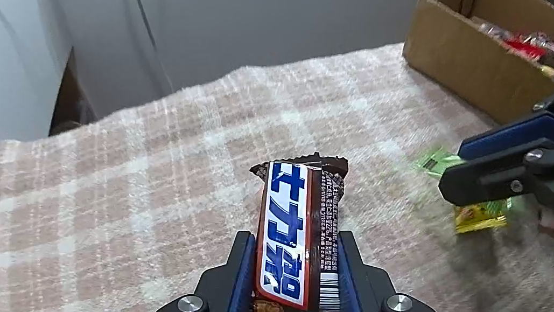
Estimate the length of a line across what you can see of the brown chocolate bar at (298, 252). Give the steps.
Real span: about 2.6 cm
Opposite edges: (257, 252), (336, 253)
Span in the image = sqrt((336 - 257)^2 + (253 - 252)^2) = 79 px
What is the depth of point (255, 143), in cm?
18.7
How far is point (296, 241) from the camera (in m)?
0.105
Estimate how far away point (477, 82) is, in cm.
20.1
